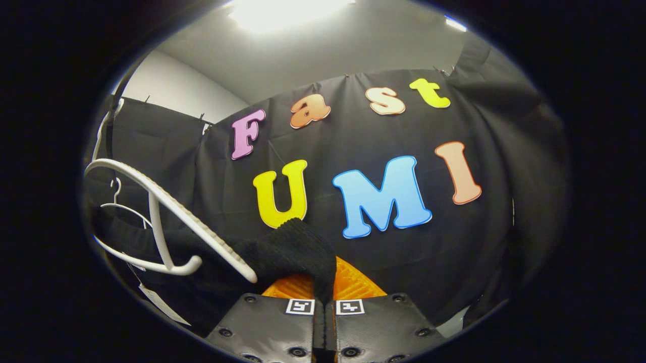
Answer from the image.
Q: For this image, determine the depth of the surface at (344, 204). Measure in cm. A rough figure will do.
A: 59 centimetres
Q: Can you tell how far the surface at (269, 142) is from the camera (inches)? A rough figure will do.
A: 31 inches
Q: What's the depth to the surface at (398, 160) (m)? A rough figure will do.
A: 0.57 metres
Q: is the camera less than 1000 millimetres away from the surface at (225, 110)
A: nope
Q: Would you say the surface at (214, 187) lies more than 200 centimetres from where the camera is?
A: nope
